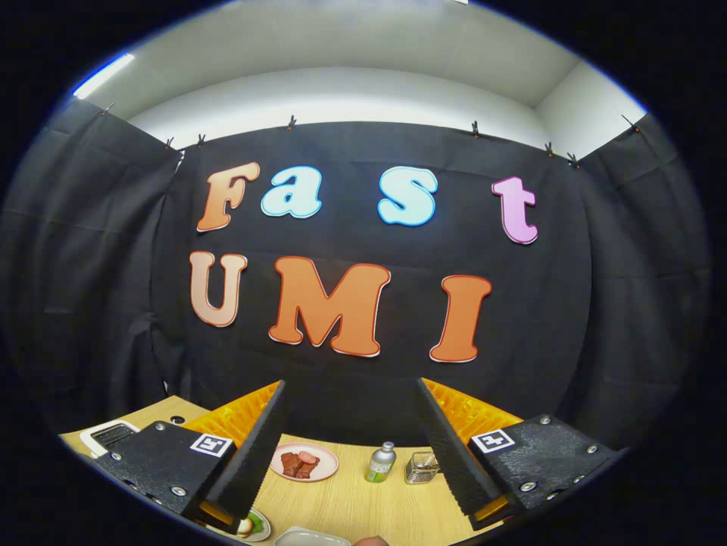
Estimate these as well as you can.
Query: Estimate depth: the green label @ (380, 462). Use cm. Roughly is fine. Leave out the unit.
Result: 41
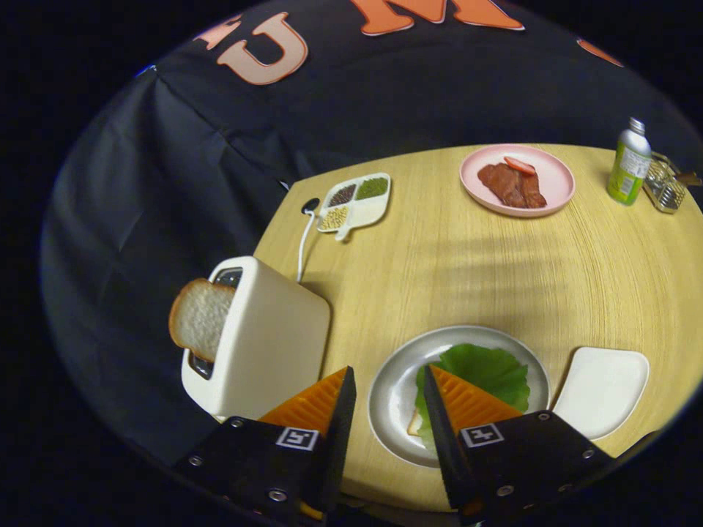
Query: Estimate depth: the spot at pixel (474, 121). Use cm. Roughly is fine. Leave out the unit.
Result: 44
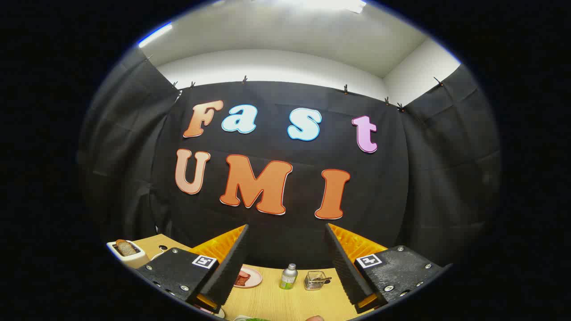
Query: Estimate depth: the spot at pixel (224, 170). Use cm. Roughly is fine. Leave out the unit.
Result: 79
